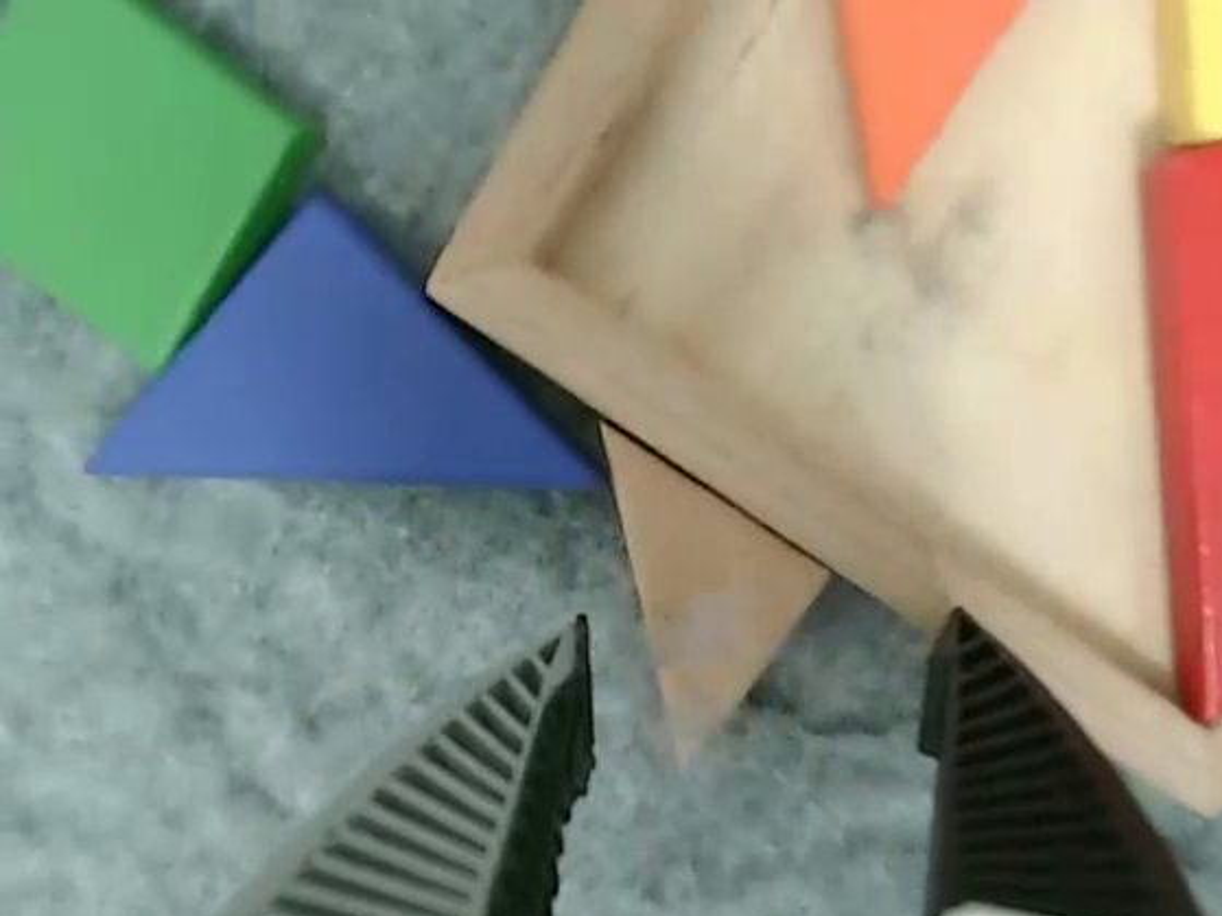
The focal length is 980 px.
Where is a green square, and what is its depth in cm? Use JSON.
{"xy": [154, 169], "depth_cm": 11.8}
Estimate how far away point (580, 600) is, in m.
0.136
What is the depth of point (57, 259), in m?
0.122
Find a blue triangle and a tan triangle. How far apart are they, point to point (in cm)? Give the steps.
Blue triangle: at (329, 372), depth ≈ 12.3 cm
Tan triangle: at (726, 589), depth ≈ 12.7 cm
Difference across the image ≈ 5.7 cm
Depth difference = 12.7 − 12.3 = 0.4 cm
Straight-line distance = √(difference across the image² + depth difference²) = √(5.7² + 0.4²) = 5.7 cm
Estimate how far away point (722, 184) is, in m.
0.119
